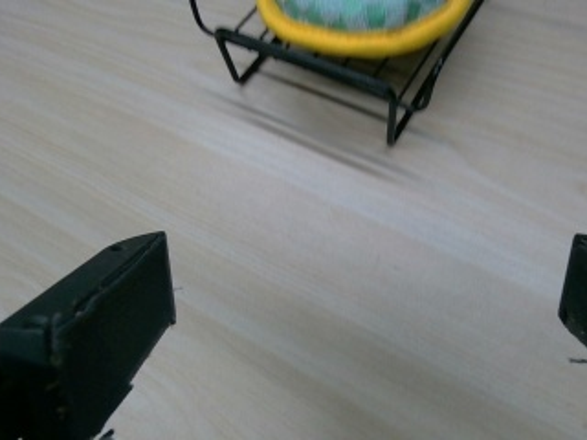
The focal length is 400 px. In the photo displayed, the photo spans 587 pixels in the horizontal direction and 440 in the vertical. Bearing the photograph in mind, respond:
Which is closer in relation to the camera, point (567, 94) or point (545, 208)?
point (545, 208)

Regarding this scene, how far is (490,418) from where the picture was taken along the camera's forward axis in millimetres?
156

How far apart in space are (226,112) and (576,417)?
23.7 cm

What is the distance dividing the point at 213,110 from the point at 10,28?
0.20m

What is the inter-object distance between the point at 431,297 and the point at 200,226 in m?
0.12

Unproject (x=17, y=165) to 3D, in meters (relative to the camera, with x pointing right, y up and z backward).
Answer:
(-0.170, 0.033, -0.261)

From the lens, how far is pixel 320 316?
18.7 centimetres

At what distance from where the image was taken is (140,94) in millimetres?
272

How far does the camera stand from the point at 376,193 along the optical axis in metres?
0.21

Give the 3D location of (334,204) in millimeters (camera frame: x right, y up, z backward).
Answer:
(22, 8, -211)

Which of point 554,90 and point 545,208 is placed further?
point 554,90

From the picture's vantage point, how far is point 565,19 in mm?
240

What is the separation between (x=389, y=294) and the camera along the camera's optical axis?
18.6cm

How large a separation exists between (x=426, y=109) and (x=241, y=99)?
0.11m

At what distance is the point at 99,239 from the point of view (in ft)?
0.75

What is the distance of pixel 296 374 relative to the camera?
0.18m

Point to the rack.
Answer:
(400, 90)
